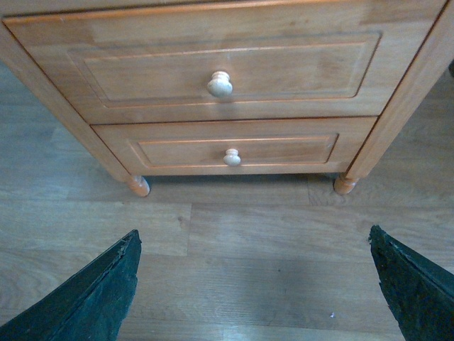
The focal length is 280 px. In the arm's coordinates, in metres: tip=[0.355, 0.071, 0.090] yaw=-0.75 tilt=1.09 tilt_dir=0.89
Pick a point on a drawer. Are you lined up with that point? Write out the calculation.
Drawer: at (319, 145)
Spot straight below the gripper: (262, 326)
Gap right in the image ≈ 0.094 m
Gap up in the image ≈ 0.213 m
Image right, in the arm's axes = (cos(yaw), sin(yaw)) = (cos(-0.75), sin(-0.75)) = (0.732, -0.682)
Image up, in the arm's axes = (-sin(yaw), cos(yaw)) = (0.682, 0.732)
Move = gap right * image right + gap up * image up = 0.094 * (0.732, -0.682) + 0.213 * (0.682, 0.732) = (0.214, 0.092) m
Target = tip + move = (0.355, 0.071) + (0.214, 0.092) = (0.569, 0.163) m
Distance to move = sqrt(0.214^2 + 0.092^2) = 0.233 m
Lined up (within 0.02 m)? 0.233 >= 0.02, so no
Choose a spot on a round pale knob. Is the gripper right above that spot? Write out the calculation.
Round pale knob: at (220, 87)
Spot straight below the gripper: (262, 326)
Gap right in the image ≈ -0.028 m
Gap up in the image ≈ 0.186 m
Image right, in the arm's axes = (cos(yaw), sin(yaw)) = (cos(-0.75), sin(-0.75)) = (0.732, -0.682)
Image up, in the arm's axes = (-sin(yaw), cos(yaw)) = (0.682, 0.732)
Move = gap right * image right + gap up * image up = -0.028 * (0.732, -0.682) + 0.186 * (0.682, 0.732) = (0.106, 0.155) m
Target = tip + move = (0.355, 0.071) + (0.106, 0.155) = (0.461, 0.226) m
Distance to move = sqrt(0.106^2 + 0.155^2) = 0.188 m
Lined up (within 0.02 m)? 0.188 >= 0.02, so no
